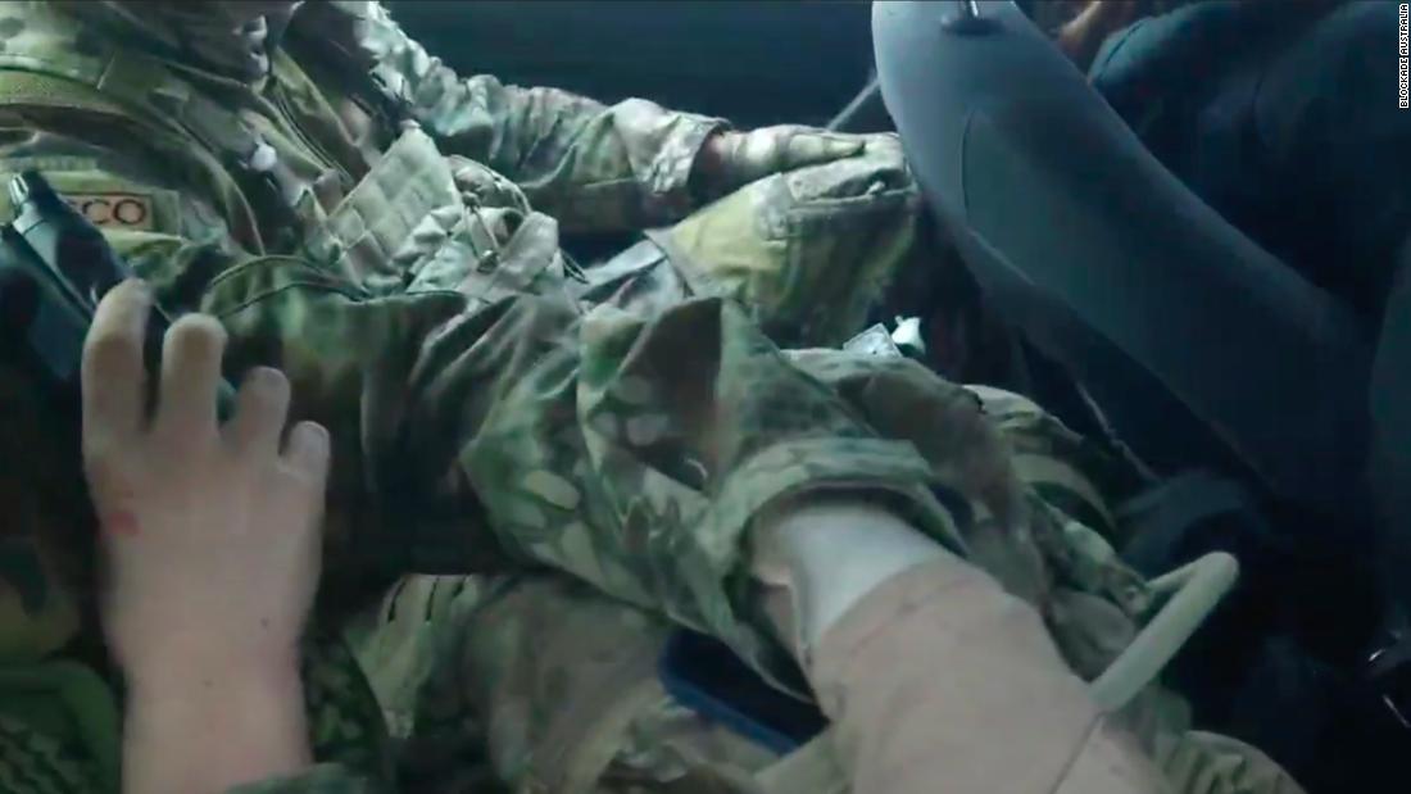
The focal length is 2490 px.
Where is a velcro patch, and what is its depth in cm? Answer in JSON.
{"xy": [114, 209], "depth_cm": 153.6}
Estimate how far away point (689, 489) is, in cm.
122.8
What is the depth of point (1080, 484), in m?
1.632
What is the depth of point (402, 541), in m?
1.385
